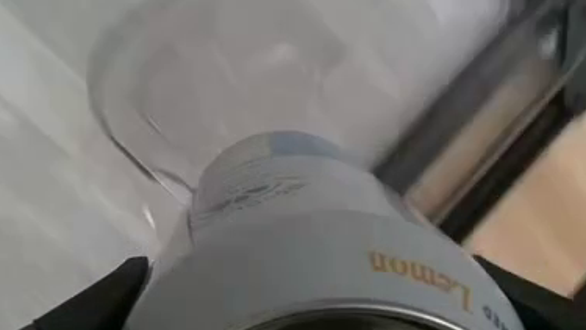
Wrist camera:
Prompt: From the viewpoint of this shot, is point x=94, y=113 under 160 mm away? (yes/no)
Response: no

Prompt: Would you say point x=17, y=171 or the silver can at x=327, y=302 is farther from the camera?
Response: point x=17, y=171

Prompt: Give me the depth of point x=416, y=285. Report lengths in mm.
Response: 67 mm

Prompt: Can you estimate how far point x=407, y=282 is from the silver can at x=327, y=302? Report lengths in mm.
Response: 12 mm

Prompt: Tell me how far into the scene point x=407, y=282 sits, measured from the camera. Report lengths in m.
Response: 0.067 m

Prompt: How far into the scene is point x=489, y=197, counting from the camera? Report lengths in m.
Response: 0.362 m

